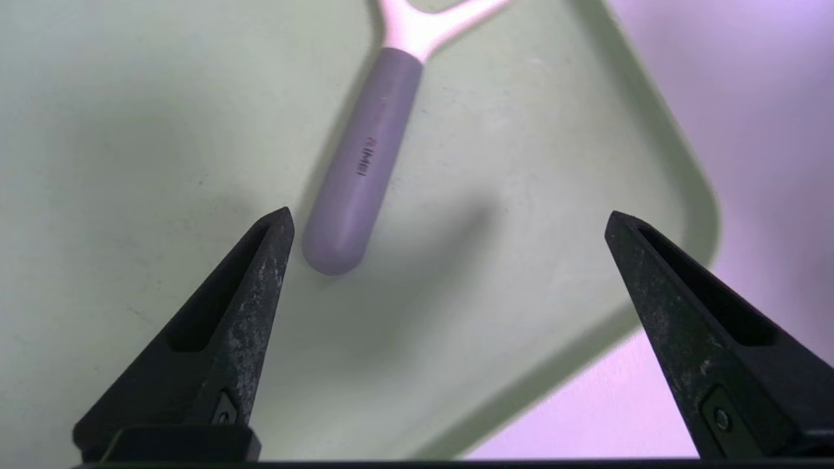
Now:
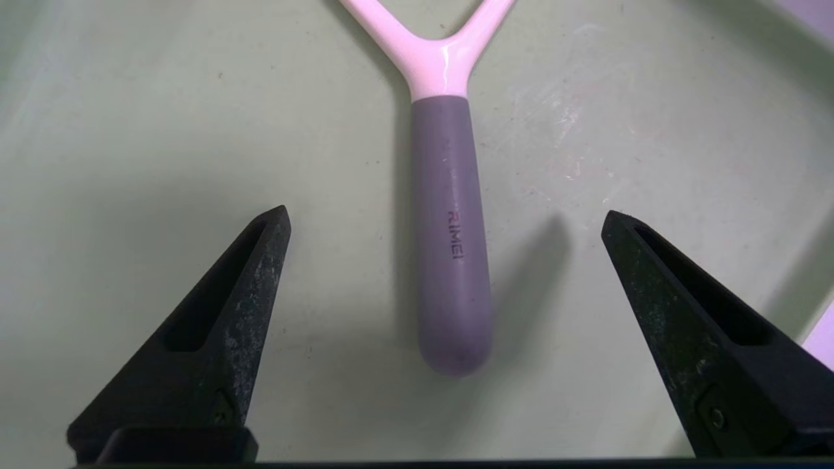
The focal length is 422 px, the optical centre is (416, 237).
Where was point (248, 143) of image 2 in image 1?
[240, 22]
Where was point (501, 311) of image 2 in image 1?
[382, 246]
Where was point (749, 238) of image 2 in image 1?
[594, 274]
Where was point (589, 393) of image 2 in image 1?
[425, 344]
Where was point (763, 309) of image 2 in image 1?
[584, 335]
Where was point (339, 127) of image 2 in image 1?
[318, 44]
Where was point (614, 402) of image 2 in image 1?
[441, 360]
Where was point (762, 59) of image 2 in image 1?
[652, 144]
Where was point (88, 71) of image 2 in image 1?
out of view
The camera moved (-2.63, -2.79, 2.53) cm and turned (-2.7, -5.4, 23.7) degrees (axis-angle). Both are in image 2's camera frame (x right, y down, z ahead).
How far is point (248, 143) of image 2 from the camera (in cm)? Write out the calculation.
Same point in image 1: (240, 22)
Lens distortion: small
Corrected for the turn = (240, 22) rotated by (2.7, 5.4, -23.7) degrees = (208, 87)
Parallax in y = 87 - 143 = -56 px
Pixels from centre = 87 - 237 = -150 px
Depth = (focal length × move down - pixels from centre × move ahead) / parallax = (422 × (-2.79) - (-150) × 2.53) / (-56) = (-1177.38 - (-379.5)) / (-56) = -797.88 / (-56) = 14.2 cm
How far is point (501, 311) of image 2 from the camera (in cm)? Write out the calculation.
Same point in image 1: (382, 246)
Lens distortion: small
Corrected for the turn = (382, 246) rotated by (2.7, 5.4, -23.7) degrees = (423, 231)
Parallax in y = 231 - 311 = -80 px
Pixels from centre = 231 - 237 = -6 px
Depth = (focal length × move down - pixels from centre × move ahead) / parallax = (422 × (-2.79) - (-6) × 2.53) / (-80) = (-1177.38 - (-15.18)) / (-80) = -1162.2 / (-80) = 14.5 cm
